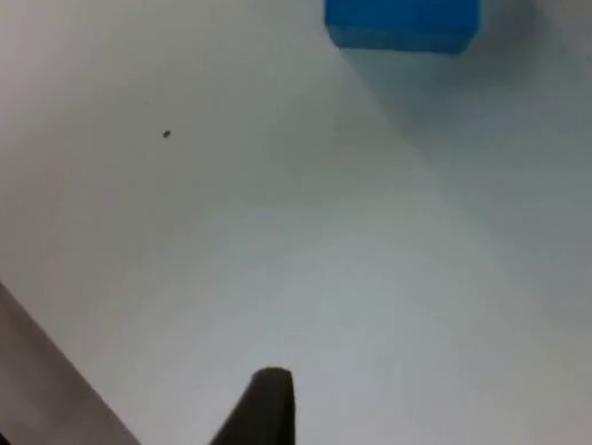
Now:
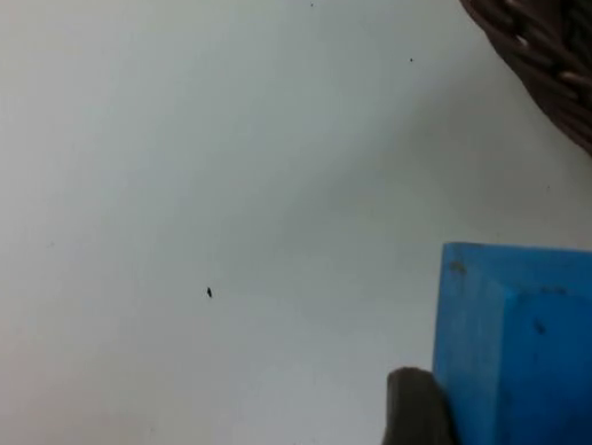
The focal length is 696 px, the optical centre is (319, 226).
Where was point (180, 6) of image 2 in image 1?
out of view
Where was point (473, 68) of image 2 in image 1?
out of view
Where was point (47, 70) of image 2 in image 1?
out of view
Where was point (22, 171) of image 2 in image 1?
out of view
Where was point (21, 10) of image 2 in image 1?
out of view
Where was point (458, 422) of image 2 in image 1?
on the gripper
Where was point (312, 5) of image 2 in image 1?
out of view
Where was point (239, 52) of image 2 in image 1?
out of view
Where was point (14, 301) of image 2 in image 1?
out of view
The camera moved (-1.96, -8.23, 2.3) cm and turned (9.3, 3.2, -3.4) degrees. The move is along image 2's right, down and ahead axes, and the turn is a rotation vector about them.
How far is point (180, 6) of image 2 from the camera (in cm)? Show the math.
Same point in image 1: out of view, so can't triangulate
Depth by eye ≈ 25.9 cm
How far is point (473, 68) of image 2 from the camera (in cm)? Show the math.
Same point in image 1: out of view, so can't triangulate
Depth by eye ≈ 25.6 cm
